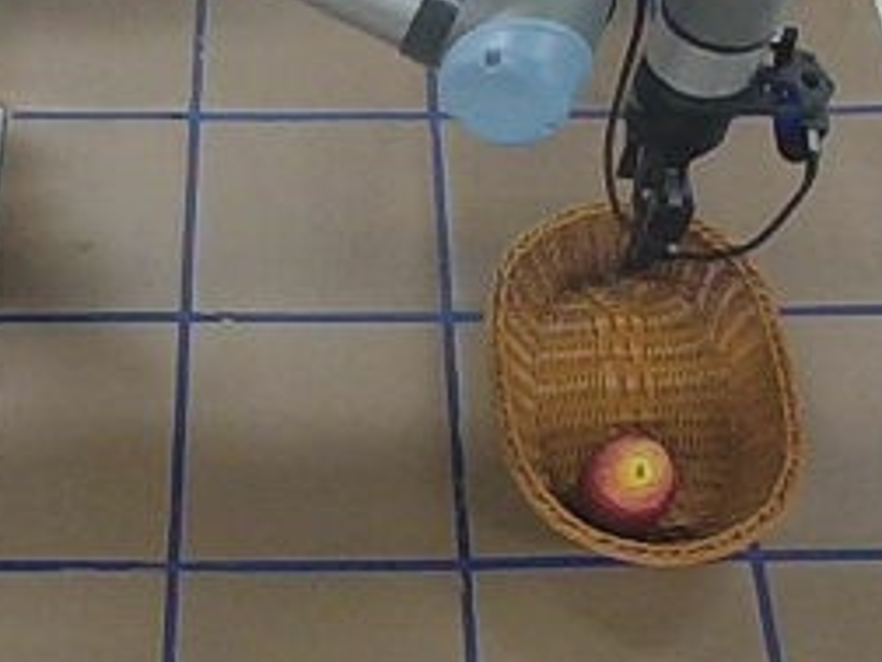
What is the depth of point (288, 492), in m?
1.096
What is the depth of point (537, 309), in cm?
115.1
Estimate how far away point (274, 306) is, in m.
1.186
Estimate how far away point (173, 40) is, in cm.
135.1
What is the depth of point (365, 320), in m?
1.182
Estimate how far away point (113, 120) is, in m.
1.297
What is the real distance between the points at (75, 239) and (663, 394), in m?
0.558
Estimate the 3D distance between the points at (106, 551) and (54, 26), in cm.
59.3
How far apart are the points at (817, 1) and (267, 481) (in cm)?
79.6
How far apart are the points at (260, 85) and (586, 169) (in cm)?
33.8
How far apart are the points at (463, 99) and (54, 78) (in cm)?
70.8
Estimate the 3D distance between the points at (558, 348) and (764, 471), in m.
0.204
